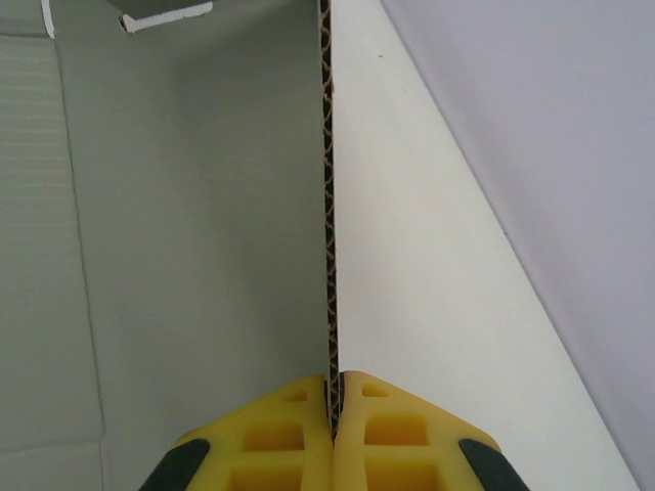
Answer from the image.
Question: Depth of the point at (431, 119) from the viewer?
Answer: 42.8 cm

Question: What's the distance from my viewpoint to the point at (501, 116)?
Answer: 42.2 cm

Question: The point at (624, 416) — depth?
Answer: 42.0 cm

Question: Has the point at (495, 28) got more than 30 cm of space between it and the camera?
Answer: yes

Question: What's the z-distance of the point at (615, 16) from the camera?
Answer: 32.8 cm

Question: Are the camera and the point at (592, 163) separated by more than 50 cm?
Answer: no

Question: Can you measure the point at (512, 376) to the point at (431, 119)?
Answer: 27.0 cm

